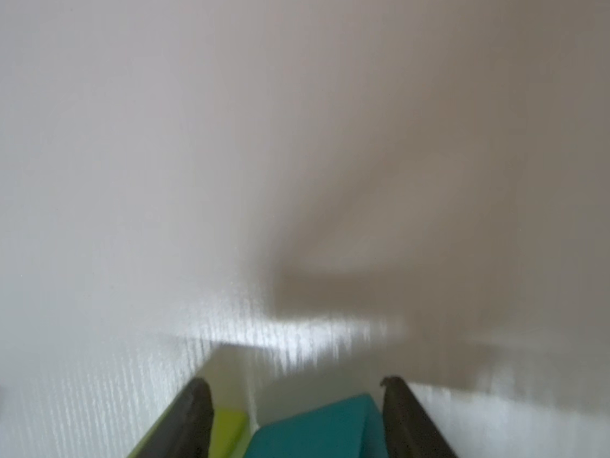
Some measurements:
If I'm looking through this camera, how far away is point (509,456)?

about 111 mm

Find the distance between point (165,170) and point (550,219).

about 105 mm

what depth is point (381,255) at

about 104 mm

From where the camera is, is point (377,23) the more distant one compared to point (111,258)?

no

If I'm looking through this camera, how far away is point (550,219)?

about 92 mm

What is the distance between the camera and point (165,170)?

about 109 mm

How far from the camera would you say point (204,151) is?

about 105 mm

